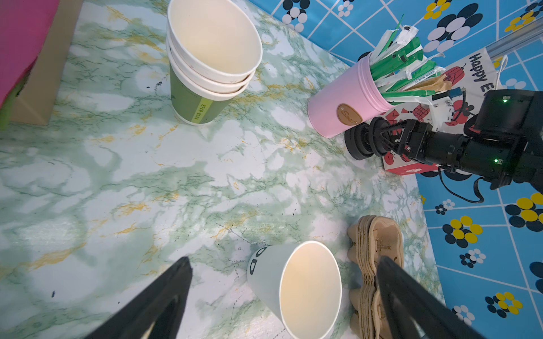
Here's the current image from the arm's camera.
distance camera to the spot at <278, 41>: 18 inches
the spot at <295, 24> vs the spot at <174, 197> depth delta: 11 inches
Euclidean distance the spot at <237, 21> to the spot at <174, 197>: 8 inches
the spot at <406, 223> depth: 22 inches
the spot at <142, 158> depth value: 9 inches
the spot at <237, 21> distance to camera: 8 inches
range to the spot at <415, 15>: 20 inches
